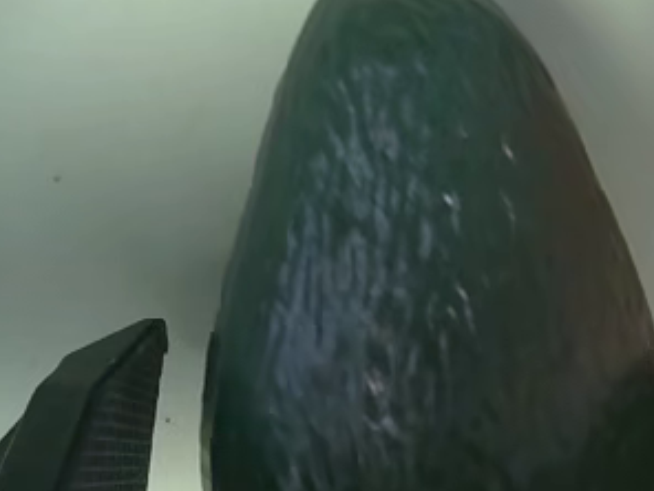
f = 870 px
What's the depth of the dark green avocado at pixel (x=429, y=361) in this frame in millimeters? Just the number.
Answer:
96
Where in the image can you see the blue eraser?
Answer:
Can't see any blue eraser.
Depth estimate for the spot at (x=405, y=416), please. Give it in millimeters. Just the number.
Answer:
97
